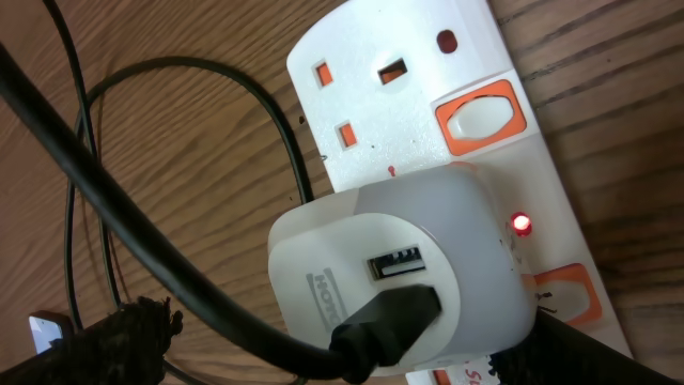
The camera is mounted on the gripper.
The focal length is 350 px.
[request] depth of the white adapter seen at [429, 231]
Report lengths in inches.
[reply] 2.8 inches.
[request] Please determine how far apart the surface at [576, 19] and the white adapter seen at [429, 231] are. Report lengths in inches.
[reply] 3.3 inches.
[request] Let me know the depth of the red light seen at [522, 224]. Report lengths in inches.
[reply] 3.7 inches.
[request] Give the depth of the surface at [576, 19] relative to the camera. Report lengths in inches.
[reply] 4.0 inches.
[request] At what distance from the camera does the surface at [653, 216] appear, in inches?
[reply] 3.9 inches.
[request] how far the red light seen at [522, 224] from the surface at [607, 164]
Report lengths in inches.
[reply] 1.4 inches.
